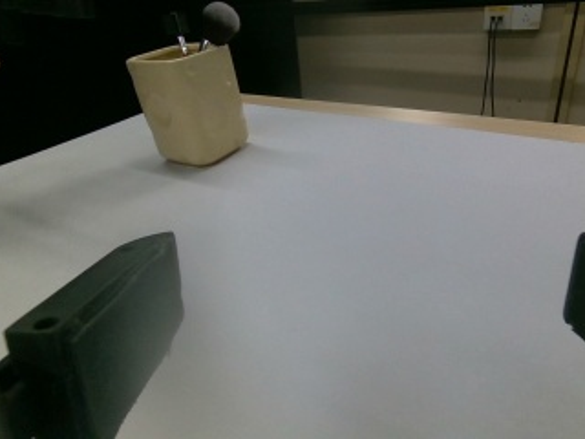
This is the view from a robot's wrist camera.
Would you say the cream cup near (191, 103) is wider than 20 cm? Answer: no
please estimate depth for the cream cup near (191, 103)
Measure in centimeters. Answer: 37.8 cm
